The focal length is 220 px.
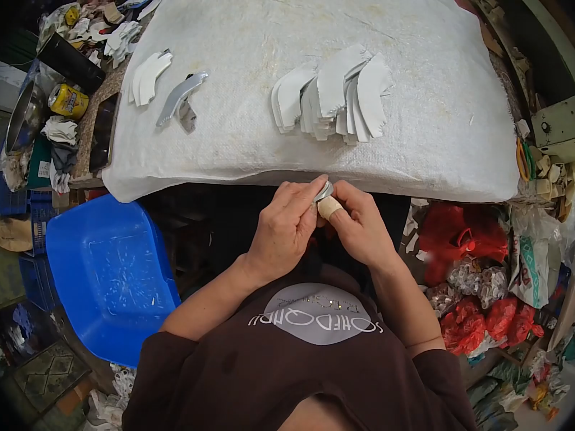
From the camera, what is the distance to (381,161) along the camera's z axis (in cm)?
30.5

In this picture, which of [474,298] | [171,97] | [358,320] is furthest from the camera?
[474,298]

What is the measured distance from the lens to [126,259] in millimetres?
575

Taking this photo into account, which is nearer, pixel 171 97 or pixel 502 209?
pixel 171 97

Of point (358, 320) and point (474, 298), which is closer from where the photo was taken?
point (358, 320)

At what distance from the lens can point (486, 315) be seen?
669 millimetres

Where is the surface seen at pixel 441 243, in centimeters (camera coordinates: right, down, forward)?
(62.8, 11.4, 74.1)

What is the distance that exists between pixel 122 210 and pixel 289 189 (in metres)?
0.61

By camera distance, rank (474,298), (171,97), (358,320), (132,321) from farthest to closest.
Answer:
(474,298) > (132,321) > (171,97) > (358,320)

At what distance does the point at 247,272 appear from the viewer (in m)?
0.25

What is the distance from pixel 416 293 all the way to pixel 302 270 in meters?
0.20

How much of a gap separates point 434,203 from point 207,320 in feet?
3.70

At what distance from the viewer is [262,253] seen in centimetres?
23.4

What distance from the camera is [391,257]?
0.22 meters

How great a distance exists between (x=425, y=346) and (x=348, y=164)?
0.28 m

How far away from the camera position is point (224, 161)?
0.31 metres

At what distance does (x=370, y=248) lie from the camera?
8.41 inches

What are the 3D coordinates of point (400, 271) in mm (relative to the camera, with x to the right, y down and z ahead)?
(130, 64, 225)

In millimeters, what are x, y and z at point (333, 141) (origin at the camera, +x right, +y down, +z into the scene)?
(67, -108, 306)

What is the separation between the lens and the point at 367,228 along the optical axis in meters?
0.21

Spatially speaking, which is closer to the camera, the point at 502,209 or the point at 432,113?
the point at 432,113

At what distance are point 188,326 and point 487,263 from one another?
1361mm

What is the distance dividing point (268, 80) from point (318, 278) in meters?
0.34
